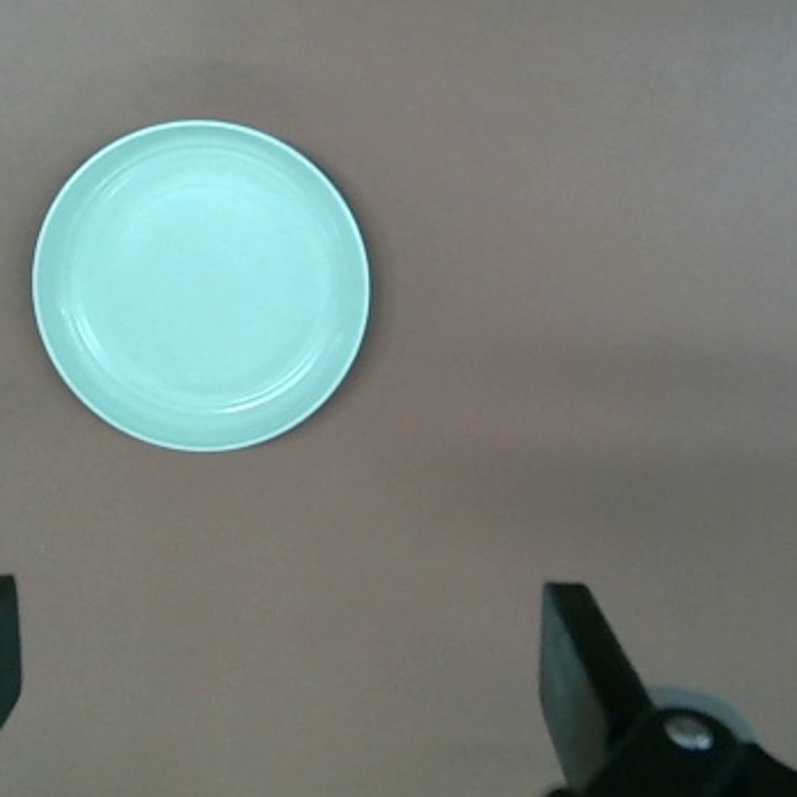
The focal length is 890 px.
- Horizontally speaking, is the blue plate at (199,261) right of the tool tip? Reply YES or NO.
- NO
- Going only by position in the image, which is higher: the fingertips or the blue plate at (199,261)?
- the blue plate at (199,261)
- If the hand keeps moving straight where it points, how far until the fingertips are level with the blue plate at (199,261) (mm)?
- 388 millimetres
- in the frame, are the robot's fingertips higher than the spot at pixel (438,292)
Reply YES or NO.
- NO
